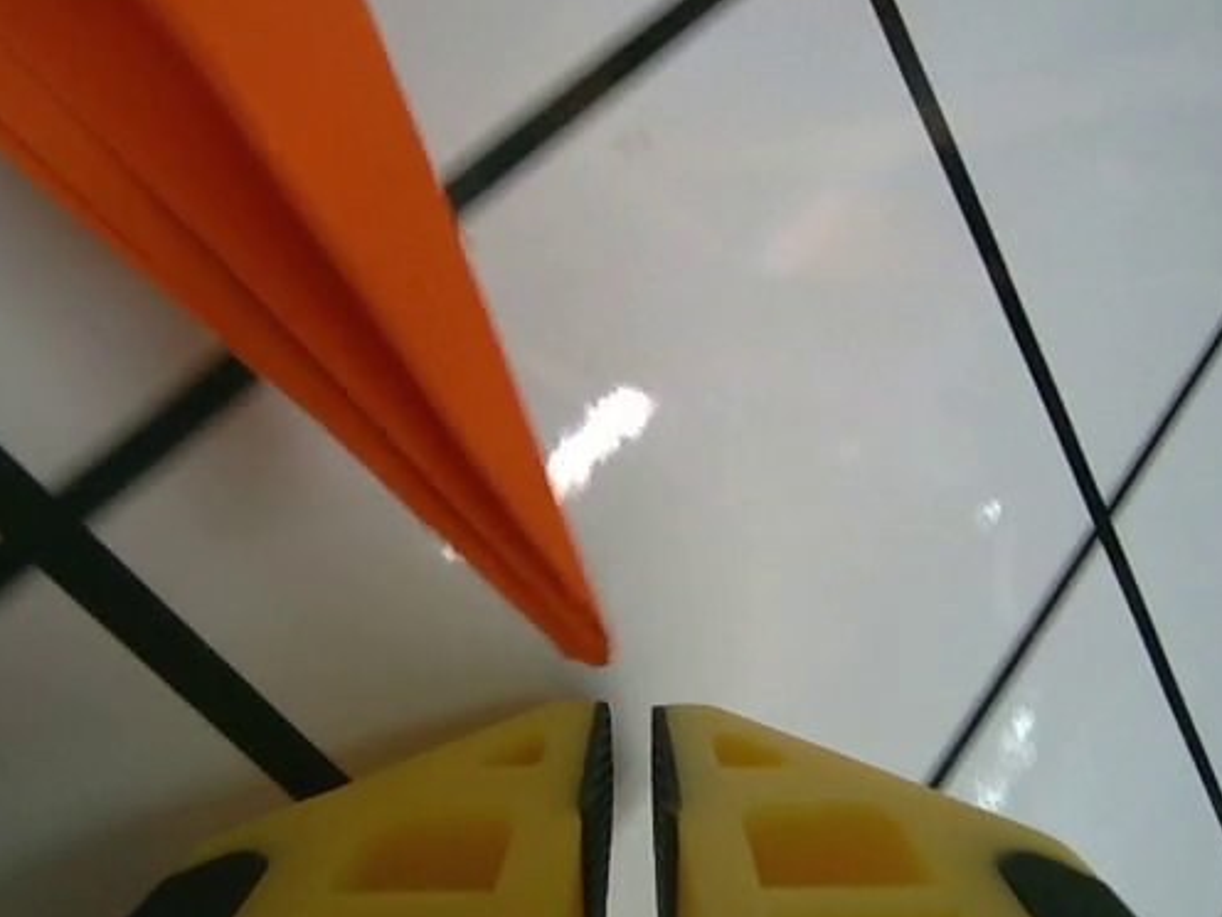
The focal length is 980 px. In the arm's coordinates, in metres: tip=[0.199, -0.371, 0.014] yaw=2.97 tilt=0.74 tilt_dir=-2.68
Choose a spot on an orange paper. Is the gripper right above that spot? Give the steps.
Orange paper: at (99, 77)
Where the gripper would land: (602, 730)
Gap right in the image: about -0.045 m
Gap up in the image: about 0.056 m
Image right, in the arm's axes = (cos(yaw), sin(yaw)) = (cos(2.97), sin(2.97)) = (-0.985, 0.171)
Image up, in the arm's axes = (-sin(yaw), cos(yaw)) = (-0.171, -0.985)
Move = gap right * image right + gap up * image up = -0.045 * (-0.985, 0.171) + 0.056 * (-0.171, -0.985) = (0.035, -0.063) m
Target = tip + move = (0.199, -0.371) + (0.035, -0.063) = (0.234, -0.434) m
Distance to move = sqrt(0.035^2 + (-0.063)^2) = 0.072 m
Lined up (within 0.02 m)? 0.072 >= 0.02, so no
